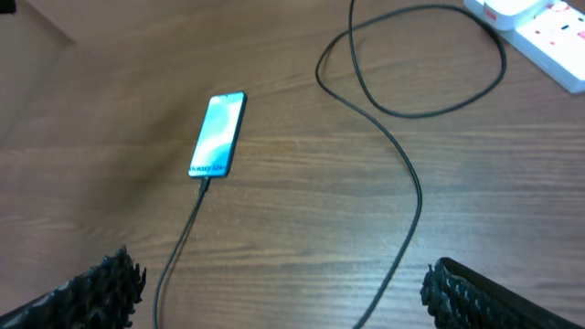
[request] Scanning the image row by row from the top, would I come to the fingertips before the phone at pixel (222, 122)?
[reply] no
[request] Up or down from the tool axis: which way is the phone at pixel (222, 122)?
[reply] down
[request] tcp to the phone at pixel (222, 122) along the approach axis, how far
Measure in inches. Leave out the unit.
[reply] 16.2
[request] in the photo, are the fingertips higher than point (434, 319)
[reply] yes
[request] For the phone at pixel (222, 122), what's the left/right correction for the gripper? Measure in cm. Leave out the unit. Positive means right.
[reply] -11.6
